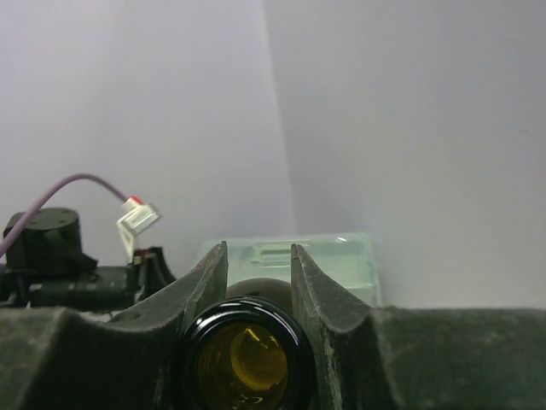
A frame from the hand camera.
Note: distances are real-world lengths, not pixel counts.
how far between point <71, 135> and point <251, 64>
Approx. 44.5 cm
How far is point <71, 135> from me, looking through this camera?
Approx. 72.9 cm
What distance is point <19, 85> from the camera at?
Approx. 65.0 cm
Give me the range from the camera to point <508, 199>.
Approx. 49.2 cm
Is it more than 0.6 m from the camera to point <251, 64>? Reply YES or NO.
YES
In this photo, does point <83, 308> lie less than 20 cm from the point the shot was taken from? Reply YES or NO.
NO
